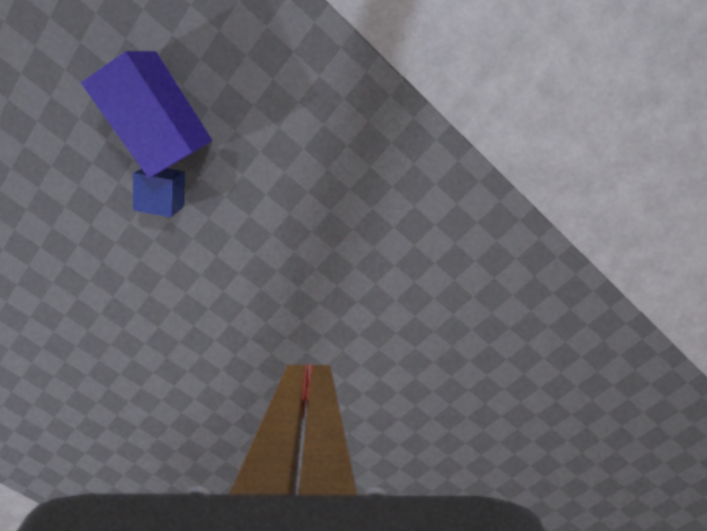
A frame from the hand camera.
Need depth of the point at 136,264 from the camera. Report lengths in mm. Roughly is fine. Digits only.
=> 496
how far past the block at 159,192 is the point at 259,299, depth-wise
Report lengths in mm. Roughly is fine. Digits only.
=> 81
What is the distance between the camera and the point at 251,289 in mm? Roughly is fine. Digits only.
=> 506
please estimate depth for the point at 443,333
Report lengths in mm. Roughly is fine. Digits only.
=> 524
